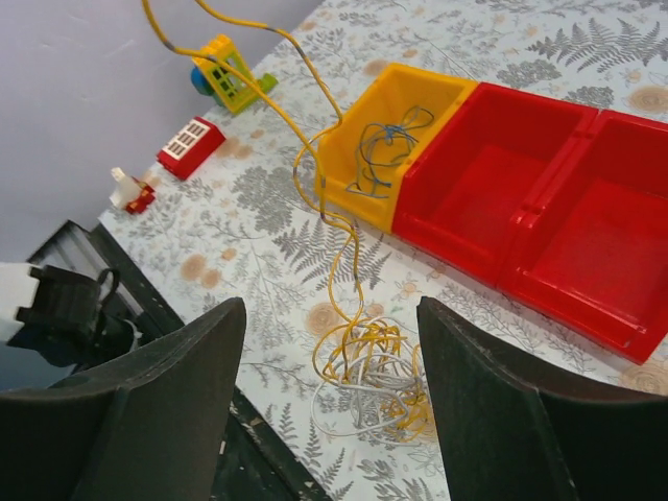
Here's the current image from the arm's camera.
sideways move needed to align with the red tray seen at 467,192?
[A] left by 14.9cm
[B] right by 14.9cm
[B] right by 14.9cm
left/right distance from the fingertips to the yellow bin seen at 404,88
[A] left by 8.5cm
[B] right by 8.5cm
[B] right by 8.5cm
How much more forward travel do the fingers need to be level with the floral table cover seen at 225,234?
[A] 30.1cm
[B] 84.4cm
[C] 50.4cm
[A] 30.1cm
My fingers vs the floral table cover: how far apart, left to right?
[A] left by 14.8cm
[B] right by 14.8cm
[A] left by 14.8cm
